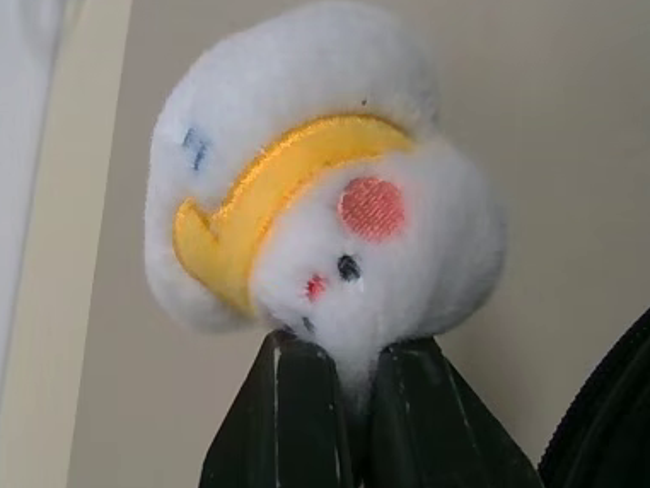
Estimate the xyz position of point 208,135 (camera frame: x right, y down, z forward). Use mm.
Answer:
(-15, -14, 89)

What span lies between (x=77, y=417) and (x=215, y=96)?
1.239 ft

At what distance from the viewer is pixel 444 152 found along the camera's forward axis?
0.09 m

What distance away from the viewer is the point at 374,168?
85 millimetres

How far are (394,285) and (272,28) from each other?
3.9 cm

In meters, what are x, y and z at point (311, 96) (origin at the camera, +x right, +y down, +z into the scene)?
(-0.002, -0.019, 0.088)

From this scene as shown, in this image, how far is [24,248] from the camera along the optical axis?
1.974 feet

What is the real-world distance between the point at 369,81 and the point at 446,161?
0.57 inches

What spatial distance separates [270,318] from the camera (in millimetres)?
84

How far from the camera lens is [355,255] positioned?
8.0 cm

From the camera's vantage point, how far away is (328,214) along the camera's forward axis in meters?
0.08

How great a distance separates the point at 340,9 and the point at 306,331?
0.146 ft

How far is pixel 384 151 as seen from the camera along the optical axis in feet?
0.29

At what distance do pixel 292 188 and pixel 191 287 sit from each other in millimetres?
23

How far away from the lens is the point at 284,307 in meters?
0.08

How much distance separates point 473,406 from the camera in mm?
71

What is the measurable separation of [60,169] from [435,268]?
21.17 inches

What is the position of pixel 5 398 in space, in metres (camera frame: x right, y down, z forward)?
(-0.284, 0.138, 0.576)
